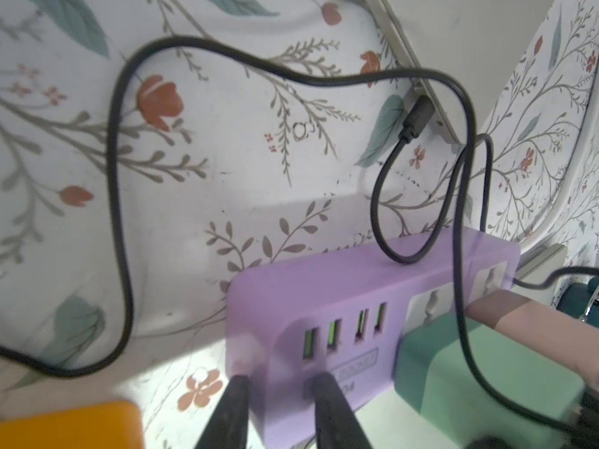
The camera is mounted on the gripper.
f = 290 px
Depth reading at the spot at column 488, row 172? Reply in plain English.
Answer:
Roughly 17.1 centimeters from the viewpoint.
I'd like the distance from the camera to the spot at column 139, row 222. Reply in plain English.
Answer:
It's 8.1 centimeters away.
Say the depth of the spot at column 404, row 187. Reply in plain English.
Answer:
13.6 centimeters, roughly.
